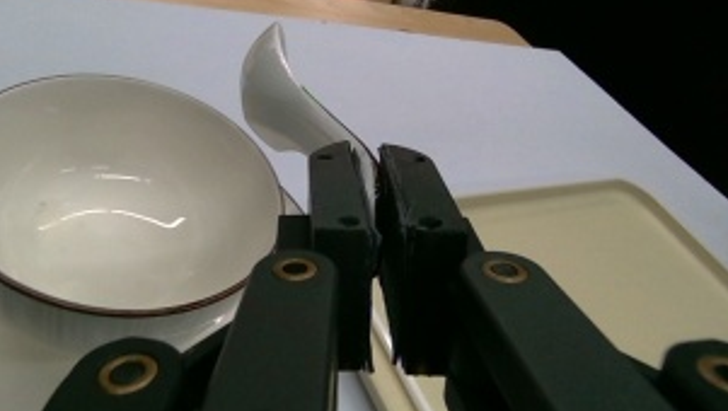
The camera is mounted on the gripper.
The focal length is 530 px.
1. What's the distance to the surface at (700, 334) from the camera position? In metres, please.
0.408 m
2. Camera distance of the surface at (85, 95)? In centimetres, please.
20.6 cm
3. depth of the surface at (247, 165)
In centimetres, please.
22.1 cm
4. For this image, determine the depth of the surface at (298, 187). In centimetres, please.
32.5 cm
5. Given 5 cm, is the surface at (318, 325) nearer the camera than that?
No
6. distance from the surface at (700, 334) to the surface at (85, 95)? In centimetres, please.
43.4 cm
